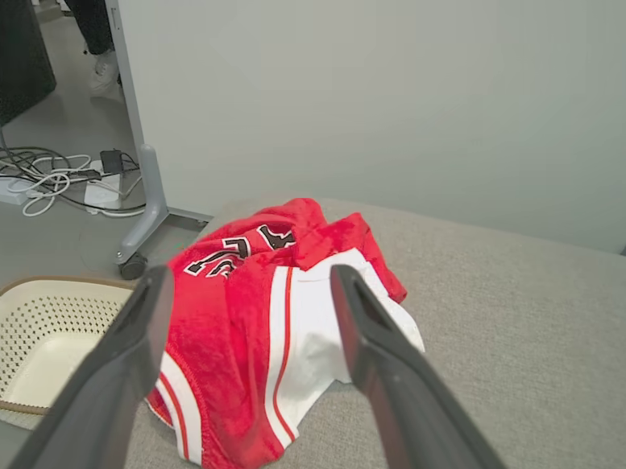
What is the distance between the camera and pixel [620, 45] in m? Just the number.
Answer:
0.569
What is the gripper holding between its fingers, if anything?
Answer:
nothing
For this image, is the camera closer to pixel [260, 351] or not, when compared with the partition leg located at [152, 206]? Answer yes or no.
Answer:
Yes.
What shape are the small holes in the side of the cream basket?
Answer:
small and round
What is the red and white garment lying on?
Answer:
The red and white garment is lying on a grey textured surface.
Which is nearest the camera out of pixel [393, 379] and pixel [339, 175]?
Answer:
pixel [393, 379]
